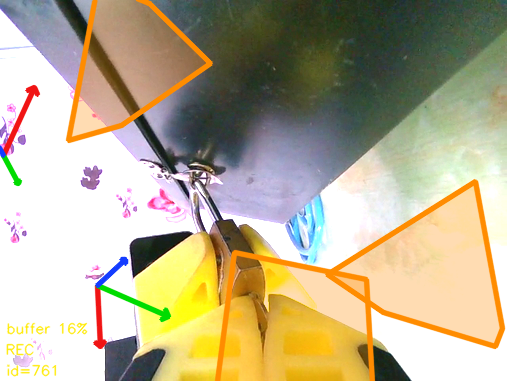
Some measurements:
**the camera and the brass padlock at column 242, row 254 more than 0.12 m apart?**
no

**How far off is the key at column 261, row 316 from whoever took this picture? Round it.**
The camera is 0.08 m from the key at column 261, row 316.

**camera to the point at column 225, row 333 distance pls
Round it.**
It's 0.07 m away.

